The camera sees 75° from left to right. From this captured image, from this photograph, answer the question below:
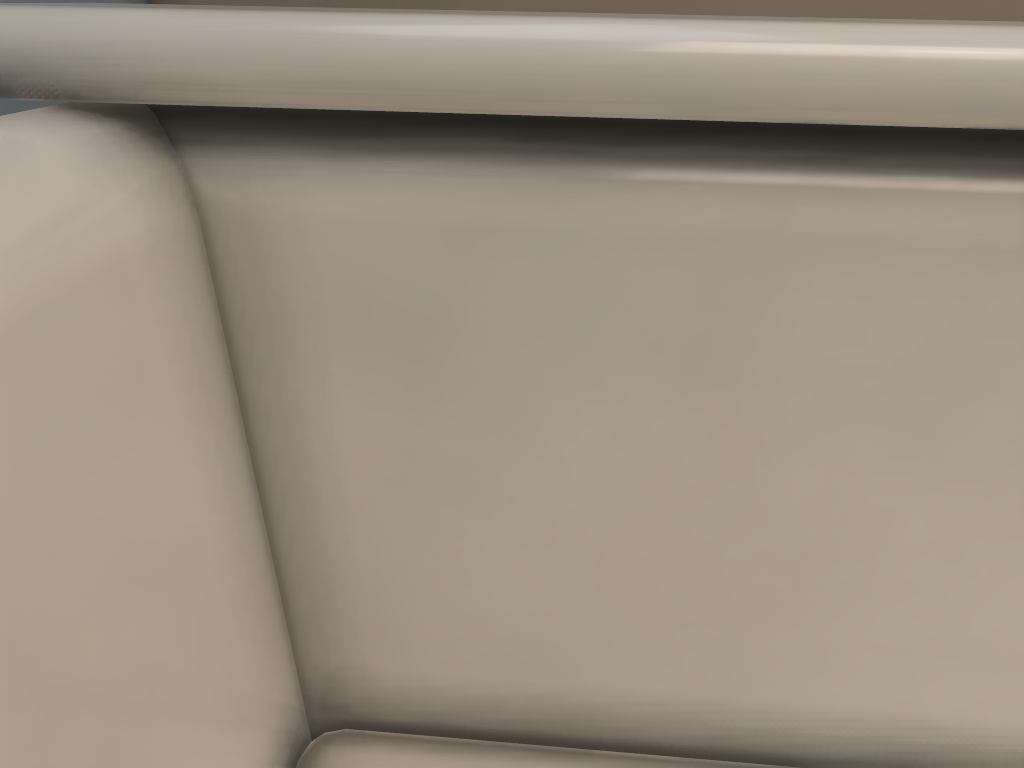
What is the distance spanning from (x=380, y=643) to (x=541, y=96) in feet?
0.941

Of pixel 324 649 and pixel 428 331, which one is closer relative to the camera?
pixel 428 331

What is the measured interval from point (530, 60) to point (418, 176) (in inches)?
2.29

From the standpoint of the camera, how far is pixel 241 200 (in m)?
0.250

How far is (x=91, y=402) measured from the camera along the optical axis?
0.652ft

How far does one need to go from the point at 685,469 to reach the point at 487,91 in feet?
0.566

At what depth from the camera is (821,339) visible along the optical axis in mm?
257

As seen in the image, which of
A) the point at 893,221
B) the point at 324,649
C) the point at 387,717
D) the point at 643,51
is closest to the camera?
the point at 643,51

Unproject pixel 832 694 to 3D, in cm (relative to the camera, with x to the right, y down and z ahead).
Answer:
(16.9, 16.4, 35.5)

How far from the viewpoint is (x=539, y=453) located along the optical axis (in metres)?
0.293

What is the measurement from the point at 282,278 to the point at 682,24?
167 mm

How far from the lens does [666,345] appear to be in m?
0.263

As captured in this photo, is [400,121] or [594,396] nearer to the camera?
[400,121]

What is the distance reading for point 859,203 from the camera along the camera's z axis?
23.5 cm

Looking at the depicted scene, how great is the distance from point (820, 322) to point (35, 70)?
0.287 m

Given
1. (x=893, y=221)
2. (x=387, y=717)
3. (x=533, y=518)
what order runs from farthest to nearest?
(x=387, y=717)
(x=533, y=518)
(x=893, y=221)

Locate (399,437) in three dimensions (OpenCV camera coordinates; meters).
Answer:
(-0.049, 0.023, 0.295)

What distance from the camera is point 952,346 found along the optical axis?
254mm

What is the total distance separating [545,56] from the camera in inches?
8.19

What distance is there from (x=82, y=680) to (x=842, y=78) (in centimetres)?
29.2

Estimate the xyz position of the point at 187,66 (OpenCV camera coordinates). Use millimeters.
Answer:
(-105, -102, 217)

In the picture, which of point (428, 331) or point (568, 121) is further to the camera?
point (428, 331)

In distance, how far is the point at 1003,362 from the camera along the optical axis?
25.6 centimetres
